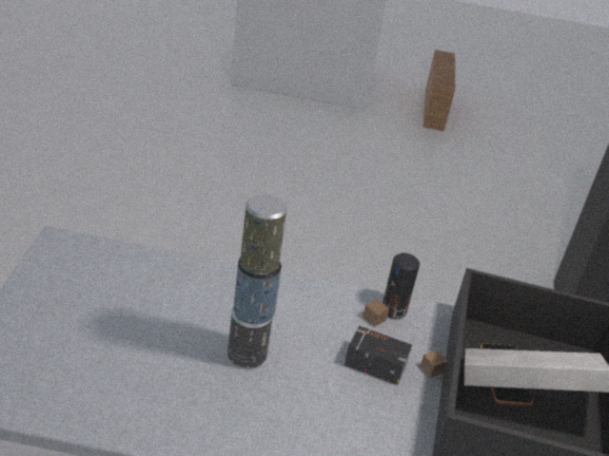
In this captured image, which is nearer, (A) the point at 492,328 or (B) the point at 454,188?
(A) the point at 492,328

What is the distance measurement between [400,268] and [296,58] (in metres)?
2.714

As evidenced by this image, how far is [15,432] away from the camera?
4.315 ft

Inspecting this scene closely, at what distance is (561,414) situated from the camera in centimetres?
149.2

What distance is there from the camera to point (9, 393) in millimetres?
1373

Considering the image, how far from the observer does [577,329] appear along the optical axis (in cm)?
162.4

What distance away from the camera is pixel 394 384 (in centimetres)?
150.4

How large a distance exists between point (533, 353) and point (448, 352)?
0.153 meters

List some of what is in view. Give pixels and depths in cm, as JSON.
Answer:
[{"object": "box", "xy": [378, 354], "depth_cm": 148.7}]

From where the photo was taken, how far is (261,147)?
12.428 ft

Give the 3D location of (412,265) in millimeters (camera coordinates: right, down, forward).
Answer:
(207, 72, 1577)

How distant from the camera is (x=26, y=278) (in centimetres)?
160.5

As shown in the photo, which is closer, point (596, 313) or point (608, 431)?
point (608, 431)

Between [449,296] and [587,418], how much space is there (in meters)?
1.600

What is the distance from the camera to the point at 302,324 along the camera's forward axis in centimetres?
160.1

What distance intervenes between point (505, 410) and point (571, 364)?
148 millimetres

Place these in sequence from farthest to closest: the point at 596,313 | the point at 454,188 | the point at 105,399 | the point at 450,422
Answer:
1. the point at 454,188
2. the point at 596,313
3. the point at 105,399
4. the point at 450,422

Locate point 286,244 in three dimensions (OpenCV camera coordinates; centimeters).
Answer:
(-6.9, 6.5, 322.2)
